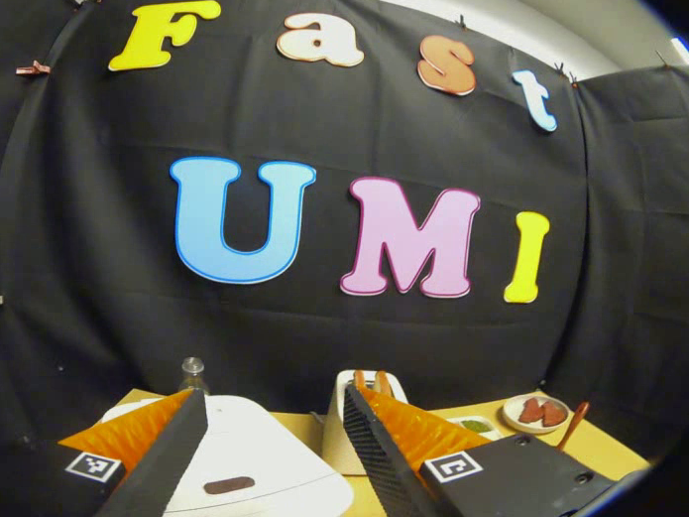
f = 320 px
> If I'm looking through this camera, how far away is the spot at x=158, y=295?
Maybe 618mm.
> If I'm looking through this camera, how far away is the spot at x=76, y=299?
Maybe 569mm.
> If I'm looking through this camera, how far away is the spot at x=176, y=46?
Maybe 570mm.
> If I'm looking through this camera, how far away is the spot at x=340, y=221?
Maybe 716mm.
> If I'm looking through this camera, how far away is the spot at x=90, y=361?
Maybe 590mm.
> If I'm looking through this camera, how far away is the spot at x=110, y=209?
Maybe 575mm.
